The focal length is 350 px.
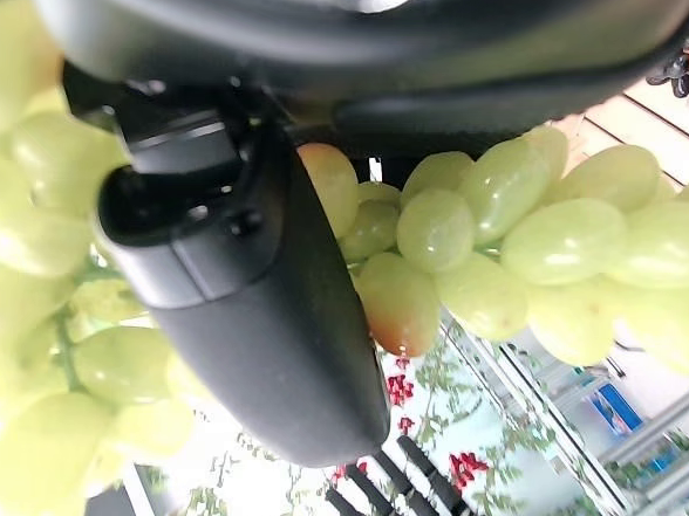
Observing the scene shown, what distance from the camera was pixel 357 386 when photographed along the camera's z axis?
0.086 m

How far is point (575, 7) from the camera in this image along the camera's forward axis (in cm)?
4.5

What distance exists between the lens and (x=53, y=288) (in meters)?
0.095

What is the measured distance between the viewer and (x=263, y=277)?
0.199 ft

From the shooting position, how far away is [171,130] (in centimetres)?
5.4

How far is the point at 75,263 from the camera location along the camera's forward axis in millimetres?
92

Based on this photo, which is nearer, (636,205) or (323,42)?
(323,42)

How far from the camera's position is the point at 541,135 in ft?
0.322

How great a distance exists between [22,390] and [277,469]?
111.2 cm

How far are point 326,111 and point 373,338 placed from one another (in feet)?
0.193

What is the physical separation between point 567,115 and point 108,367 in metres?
0.130

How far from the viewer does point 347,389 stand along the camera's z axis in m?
0.083

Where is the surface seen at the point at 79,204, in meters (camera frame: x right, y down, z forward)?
(-0.063, -0.013, 0.086)

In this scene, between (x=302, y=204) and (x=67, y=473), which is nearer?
(x=302, y=204)

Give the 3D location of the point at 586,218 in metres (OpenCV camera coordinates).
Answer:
(0.064, -0.011, 0.092)

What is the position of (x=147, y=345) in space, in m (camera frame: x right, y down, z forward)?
(-0.055, 0.025, 0.099)

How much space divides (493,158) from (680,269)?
55mm

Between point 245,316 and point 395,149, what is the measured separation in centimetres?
5.9

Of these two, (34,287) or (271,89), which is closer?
(271,89)

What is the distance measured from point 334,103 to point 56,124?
0.060m

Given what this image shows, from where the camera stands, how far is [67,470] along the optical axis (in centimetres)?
9.2
